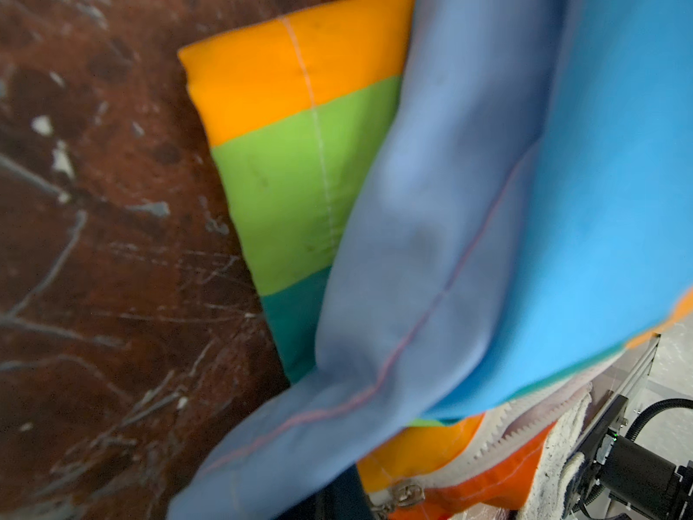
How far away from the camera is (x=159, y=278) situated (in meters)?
0.062

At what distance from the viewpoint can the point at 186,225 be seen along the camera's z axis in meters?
0.064

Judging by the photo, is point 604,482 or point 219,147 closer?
point 219,147

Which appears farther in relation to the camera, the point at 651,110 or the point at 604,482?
the point at 604,482

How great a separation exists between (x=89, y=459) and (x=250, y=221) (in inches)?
2.44

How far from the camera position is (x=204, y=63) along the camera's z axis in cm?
5.3

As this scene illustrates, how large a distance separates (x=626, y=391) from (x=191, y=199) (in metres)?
0.643

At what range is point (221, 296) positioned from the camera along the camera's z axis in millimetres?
72

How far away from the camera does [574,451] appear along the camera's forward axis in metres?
0.355

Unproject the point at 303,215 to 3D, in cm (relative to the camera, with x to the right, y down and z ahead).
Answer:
(-1.0, -1.0, 6.8)

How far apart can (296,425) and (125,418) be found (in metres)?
0.040

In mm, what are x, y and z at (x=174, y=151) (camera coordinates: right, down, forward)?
(-37, -22, 59)

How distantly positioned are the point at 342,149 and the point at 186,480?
0.090 m

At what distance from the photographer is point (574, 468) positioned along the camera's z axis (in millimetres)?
339

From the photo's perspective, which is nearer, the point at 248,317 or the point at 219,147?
the point at 219,147

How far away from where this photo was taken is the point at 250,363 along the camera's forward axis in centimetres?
8.1

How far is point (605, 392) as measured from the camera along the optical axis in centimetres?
39.4
